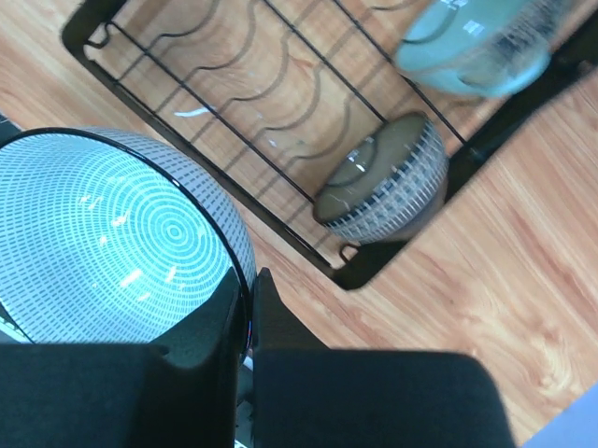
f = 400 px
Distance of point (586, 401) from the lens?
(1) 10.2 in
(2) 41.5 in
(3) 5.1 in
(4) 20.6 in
4
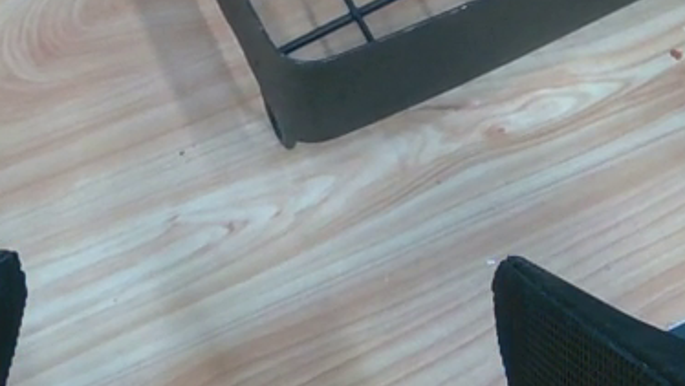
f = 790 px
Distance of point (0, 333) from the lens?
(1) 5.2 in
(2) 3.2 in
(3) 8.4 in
1
